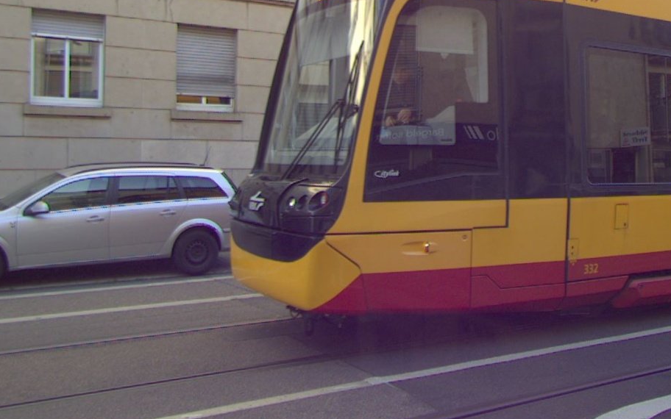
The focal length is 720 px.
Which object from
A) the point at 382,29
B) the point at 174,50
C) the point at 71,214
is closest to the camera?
the point at 382,29

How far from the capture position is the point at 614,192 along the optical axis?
243 inches

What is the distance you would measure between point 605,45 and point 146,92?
991 centimetres

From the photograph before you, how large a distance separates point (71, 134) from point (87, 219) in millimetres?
4070

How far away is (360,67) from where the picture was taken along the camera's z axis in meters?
7.62

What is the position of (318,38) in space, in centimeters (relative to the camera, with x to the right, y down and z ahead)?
(-16, -165, 726)

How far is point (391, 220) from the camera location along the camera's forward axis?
18.1 ft

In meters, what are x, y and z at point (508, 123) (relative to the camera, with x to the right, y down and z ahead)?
(1.41, -0.67, 5.73)

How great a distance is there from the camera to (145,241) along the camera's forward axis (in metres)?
10.4

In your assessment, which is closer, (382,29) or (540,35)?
(540,35)

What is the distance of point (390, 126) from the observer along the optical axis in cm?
559

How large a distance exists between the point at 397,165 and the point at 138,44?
9719 mm

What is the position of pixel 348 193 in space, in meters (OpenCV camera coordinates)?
(0.11, -0.12, 5.47)

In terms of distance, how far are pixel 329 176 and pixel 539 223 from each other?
179 centimetres

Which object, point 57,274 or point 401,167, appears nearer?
point 401,167

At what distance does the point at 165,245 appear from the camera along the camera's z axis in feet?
34.7

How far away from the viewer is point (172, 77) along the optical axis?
47.4 ft

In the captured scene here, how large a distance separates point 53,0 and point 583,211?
1070cm

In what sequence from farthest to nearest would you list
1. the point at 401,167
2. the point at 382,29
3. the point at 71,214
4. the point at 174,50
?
the point at 174,50 > the point at 71,214 > the point at 382,29 > the point at 401,167

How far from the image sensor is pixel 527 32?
5.76 meters

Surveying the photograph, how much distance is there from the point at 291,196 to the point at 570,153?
2445 millimetres

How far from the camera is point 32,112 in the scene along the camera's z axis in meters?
13.3

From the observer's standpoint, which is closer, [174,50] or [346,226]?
[346,226]
